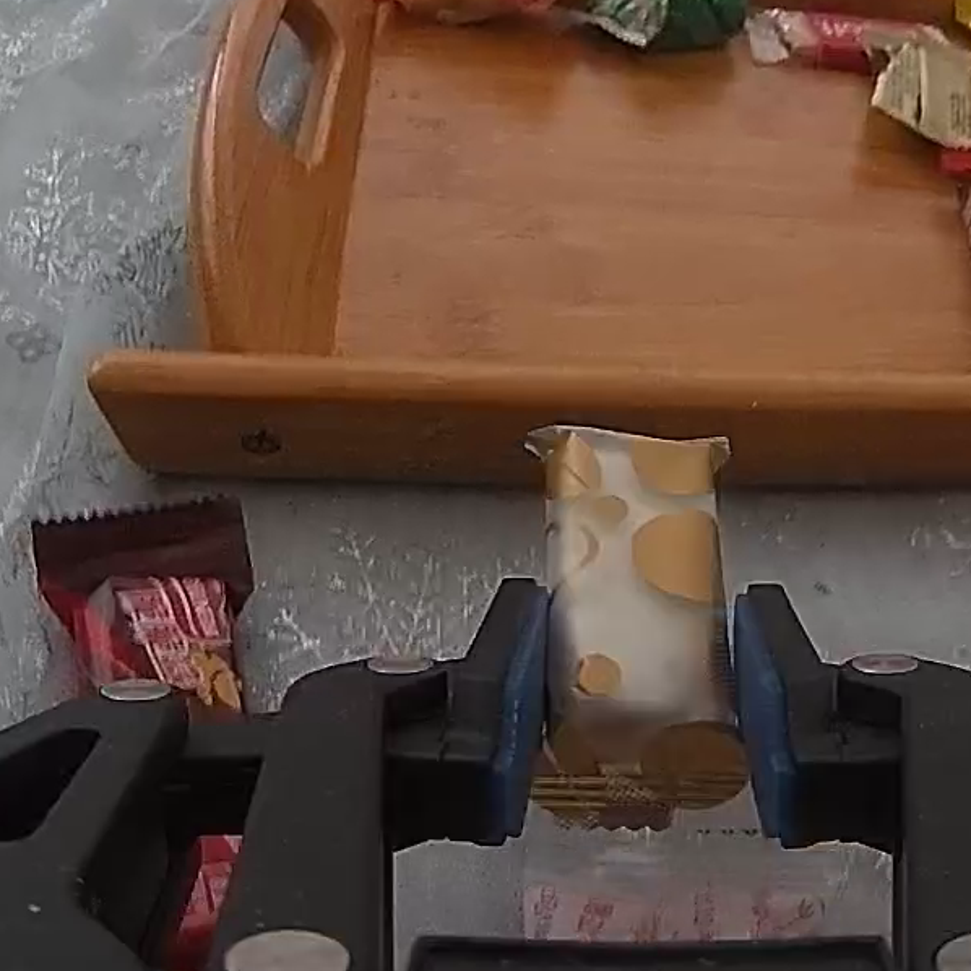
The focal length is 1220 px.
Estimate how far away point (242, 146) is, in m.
0.256
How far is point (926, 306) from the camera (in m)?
0.295
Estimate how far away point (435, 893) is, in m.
0.157
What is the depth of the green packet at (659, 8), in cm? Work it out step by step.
Real size ≈ 5.6 cm
Edges: (577, 8), (746, 8)
Size in the image = 746 - 577 = 169 px
Distance from the camera = focal length · real size / size in the image = 1220 · 5.6 / 169 = 40.4 cm
